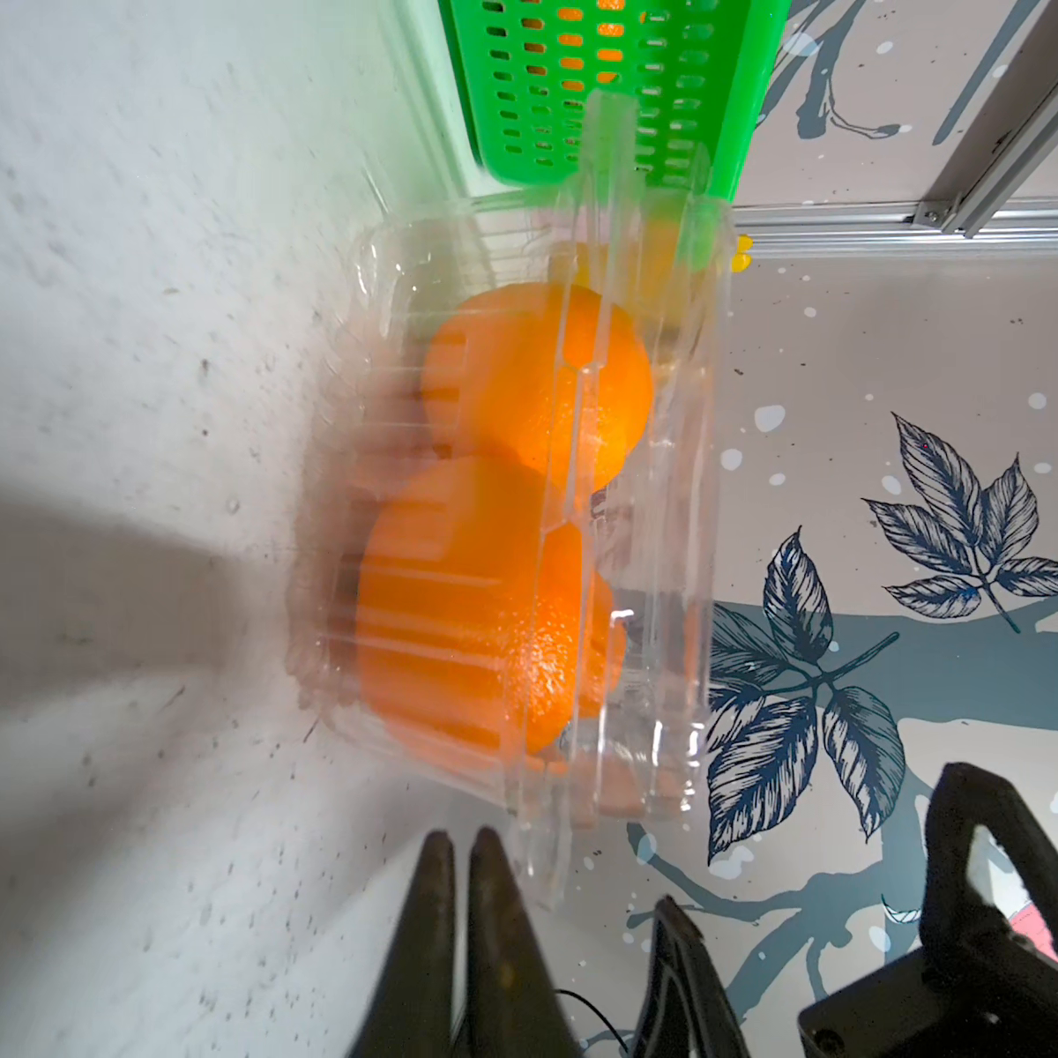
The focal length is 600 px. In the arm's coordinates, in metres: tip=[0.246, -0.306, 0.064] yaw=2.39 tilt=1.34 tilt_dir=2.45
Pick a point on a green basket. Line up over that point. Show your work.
Green basket: at (682, 53)
Spot straight below the gripper: (180, 792)
Error right in the picture ≈ 0.142 m
Error up in the picture ≈ 0.130 m
Picture right, in the arm's axes = (cos(yaw), sin(yaw)) = (cos(2.39), sin(2.39)) = (-0.731, 0.683)
Picture up, in the arm's axes = (-sin(yaw), cos(yaw)) = (-0.683, -0.731)
Move = error right × picture right + error up × picture up = 0.142 × (-0.731, 0.683) + 0.130 × (-0.683, -0.731) = (-0.193, 0.002) m
Target = tip + move = (0.246, -0.306) + (-0.193, 0.002) = (0.053, -0.304) m
Distance to move = √((-0.193)² + 0.002²) = 0.193 m
Lined up before moving (within 0.02 m)? 0.193 ≥ 0.02, so no
